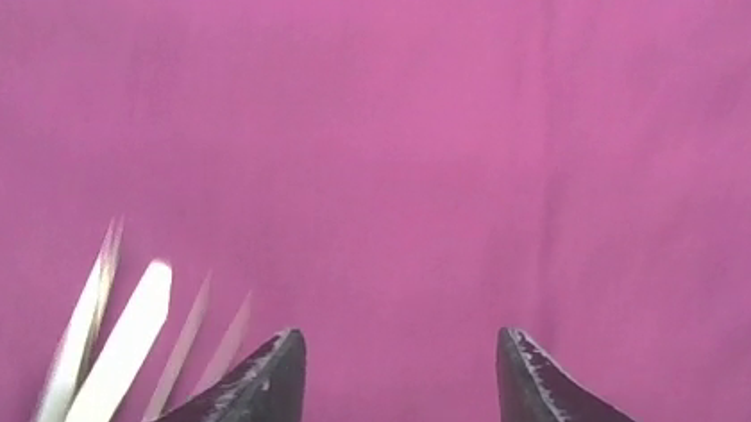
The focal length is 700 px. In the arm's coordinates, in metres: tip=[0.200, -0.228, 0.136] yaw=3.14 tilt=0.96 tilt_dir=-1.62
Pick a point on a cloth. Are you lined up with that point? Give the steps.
Cloth: at (396, 340)
Spot straight below the gripper: (394, 329)
Offset right in the image ≈ 0.001 m
Offset up in the image ≈ -0.005 m
Image right, in the arm's axes = (cos(yaw), sin(yaw)) = (cos(3.14), sin(3.14)) = (-1.000, 0.002)
Image up, in the arm's axes = (-sin(yaw), cos(yaw)) = (-0.002, -1.000)
Move = offset right × image right + offset up × image up = 0.001 × (-1.000, 0.002) + (-0.005) × (-0.002, -1.000) = (-0.001, 0.005) m
Target = tip + move = (0.200, -0.228) + (-0.001, 0.005) = (0.199, -0.223) m
Distance to move = √((-0.001)² + 0.005²) = 0.005 m
Lined up (within 0.02 m)? 0.005 < 0.02, so yes
